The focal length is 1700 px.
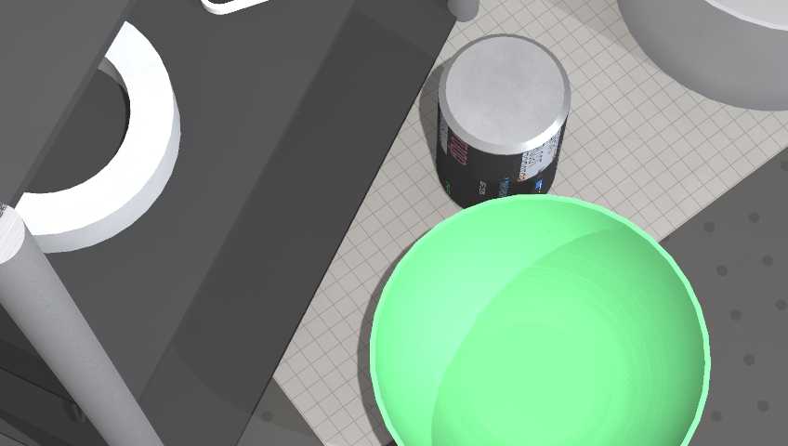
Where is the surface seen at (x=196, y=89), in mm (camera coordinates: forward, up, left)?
(792, 62, 92)

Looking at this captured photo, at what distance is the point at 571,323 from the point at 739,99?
178mm

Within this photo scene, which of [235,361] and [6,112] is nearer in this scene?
[6,112]

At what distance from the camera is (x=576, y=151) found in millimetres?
1052

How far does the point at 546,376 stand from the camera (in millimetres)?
999

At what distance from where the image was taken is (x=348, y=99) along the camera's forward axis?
1059mm

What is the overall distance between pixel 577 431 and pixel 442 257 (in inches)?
5.04

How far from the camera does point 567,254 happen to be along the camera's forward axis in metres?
0.996

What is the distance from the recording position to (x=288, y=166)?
1044 millimetres

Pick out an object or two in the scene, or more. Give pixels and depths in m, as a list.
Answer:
- can (500, 119): 0.940 m

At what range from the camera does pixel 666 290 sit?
965 millimetres

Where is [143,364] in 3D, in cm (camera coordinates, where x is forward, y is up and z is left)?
(74.7, -6.2, 11.0)

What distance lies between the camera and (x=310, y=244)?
3.368 feet

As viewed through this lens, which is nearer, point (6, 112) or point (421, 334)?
point (6, 112)

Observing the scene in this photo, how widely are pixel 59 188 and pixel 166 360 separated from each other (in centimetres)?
24.8

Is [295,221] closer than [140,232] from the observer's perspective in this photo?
No

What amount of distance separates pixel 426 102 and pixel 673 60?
0.507ft

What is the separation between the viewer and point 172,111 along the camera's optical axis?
762 millimetres
